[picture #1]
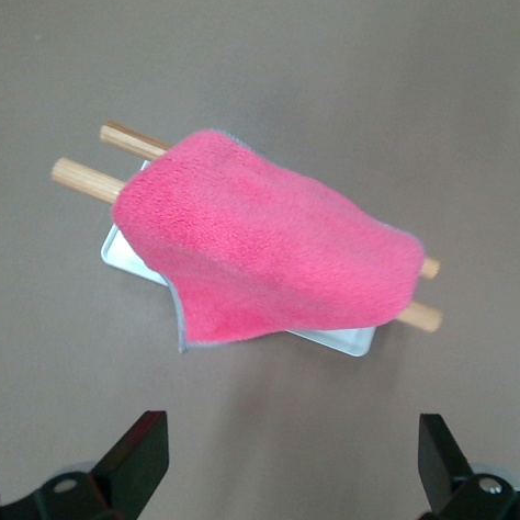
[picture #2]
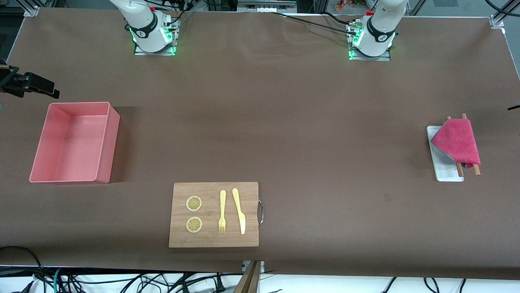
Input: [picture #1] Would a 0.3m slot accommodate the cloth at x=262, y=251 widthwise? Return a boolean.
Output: True
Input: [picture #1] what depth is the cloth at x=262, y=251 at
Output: It's roughly 0.237m from the lens.
